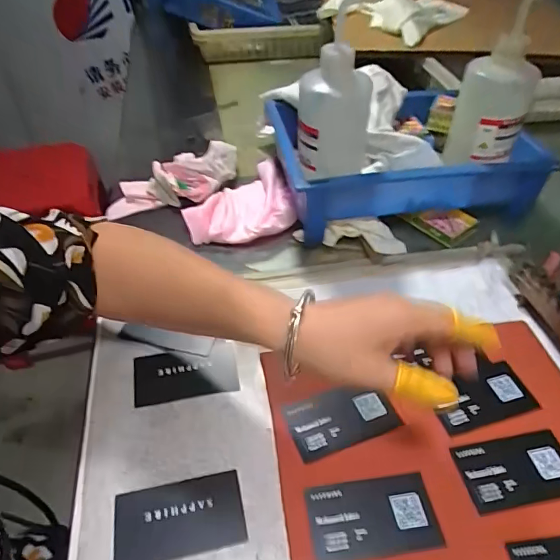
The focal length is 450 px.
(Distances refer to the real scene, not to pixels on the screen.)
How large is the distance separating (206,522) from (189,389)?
0.108 m

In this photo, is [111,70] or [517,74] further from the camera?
[111,70]

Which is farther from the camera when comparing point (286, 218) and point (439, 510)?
point (286, 218)

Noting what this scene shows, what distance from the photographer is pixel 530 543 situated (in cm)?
30.3

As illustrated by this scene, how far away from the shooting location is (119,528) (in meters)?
0.309

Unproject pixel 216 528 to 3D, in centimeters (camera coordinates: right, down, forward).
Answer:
(-4.4, 17.2, 31.2)

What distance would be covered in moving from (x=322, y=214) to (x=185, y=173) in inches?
8.14

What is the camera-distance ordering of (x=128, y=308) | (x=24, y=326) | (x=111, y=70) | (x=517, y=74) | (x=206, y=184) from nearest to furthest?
1. (x=24, y=326)
2. (x=128, y=308)
3. (x=517, y=74)
4. (x=206, y=184)
5. (x=111, y=70)

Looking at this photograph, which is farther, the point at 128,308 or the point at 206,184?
the point at 206,184

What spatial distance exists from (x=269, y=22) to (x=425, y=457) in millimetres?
1062

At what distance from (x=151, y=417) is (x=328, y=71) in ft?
1.274

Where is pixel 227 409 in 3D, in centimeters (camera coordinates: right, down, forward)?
(-4.4, 10.8, 37.7)

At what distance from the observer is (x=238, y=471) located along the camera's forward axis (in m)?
0.342

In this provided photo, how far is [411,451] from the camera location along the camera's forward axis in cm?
34.8

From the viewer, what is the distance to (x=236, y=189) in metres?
0.613

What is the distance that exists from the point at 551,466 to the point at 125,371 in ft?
1.150

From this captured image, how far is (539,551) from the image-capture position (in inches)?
11.78

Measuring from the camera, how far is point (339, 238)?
53.4cm

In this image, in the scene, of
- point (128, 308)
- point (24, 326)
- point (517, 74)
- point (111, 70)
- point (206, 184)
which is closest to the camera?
point (24, 326)

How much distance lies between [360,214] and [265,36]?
0.682 metres

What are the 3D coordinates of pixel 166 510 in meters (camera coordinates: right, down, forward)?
(-0.080, 0.162, 0.318)

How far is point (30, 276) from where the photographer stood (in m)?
0.287

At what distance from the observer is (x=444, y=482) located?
13.05 inches
